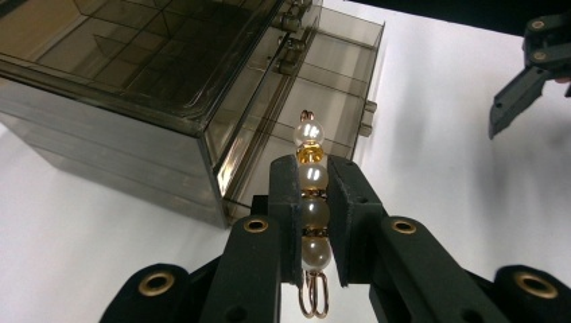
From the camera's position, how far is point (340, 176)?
0.298ft

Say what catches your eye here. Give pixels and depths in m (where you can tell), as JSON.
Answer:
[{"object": "pearl earring", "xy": [310, 195], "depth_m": 0.098}, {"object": "gold hook ring", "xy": [317, 298]}]

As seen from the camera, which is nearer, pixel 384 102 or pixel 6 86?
pixel 6 86

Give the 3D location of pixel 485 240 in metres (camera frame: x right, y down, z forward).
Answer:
(0.140, 0.055, 0.204)

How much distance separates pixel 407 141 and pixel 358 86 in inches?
2.65

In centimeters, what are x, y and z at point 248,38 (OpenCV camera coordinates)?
(-1.7, -5.8, 13.7)

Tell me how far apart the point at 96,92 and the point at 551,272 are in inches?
11.23

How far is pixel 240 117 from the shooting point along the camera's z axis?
14.9 cm

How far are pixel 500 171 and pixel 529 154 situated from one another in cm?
3.8

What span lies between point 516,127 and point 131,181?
0.314 meters

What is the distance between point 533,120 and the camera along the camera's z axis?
266mm

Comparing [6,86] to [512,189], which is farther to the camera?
[512,189]

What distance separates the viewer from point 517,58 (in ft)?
1.014

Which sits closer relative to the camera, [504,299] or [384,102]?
[504,299]

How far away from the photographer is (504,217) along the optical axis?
0.214 meters

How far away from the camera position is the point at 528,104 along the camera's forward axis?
0.170m

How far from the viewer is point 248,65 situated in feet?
0.444

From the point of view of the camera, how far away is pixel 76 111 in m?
0.121
